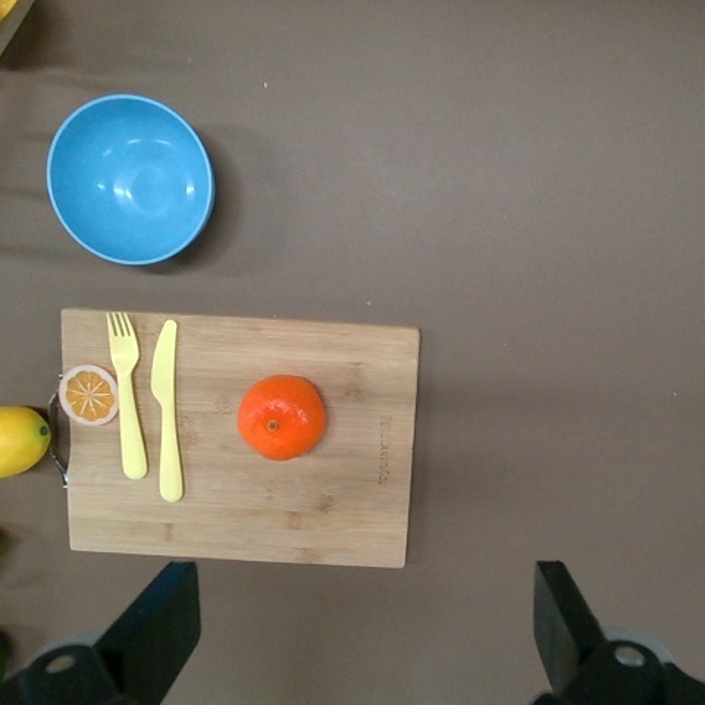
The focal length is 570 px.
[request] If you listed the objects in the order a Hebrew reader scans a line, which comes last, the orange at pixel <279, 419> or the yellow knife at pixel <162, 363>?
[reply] The yellow knife
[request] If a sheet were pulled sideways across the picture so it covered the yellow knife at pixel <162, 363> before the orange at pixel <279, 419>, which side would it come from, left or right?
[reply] Left
